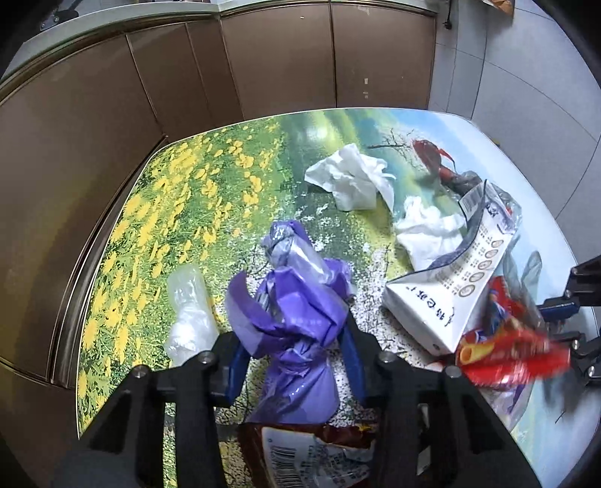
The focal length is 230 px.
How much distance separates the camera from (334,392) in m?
0.102

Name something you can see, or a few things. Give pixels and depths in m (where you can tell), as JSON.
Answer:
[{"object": "red packet", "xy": [503, 349]}, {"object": "white milk carton", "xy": [451, 297], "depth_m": 0.111}, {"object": "clear wrapper", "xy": [188, 312]}, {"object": "brown barcode packet", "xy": [312, 451], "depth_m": 0.074}, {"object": "crumpled purple plastic bag", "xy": [297, 300], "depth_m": 0.102}]

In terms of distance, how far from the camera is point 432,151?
6.94 inches

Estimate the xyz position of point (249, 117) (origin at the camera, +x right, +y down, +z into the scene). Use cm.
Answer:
(-23.5, -65.8, 96.5)

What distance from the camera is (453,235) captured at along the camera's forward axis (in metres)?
0.147

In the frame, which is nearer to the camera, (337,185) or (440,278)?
(440,278)

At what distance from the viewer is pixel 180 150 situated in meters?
0.304

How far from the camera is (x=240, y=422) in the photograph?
0.110m

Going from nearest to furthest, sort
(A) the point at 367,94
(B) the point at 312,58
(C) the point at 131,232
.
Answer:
1. (C) the point at 131,232
2. (B) the point at 312,58
3. (A) the point at 367,94

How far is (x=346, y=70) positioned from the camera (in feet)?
2.437

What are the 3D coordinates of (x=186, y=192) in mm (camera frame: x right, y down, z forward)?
(-126, -69, 236)

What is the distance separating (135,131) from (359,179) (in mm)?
463

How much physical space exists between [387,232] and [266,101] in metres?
1.016

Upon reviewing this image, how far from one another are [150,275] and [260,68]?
3.271 ft

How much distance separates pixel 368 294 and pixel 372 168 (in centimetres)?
10.2

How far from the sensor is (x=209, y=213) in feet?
0.693

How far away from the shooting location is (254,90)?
2.773 feet

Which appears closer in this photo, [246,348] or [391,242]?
[246,348]
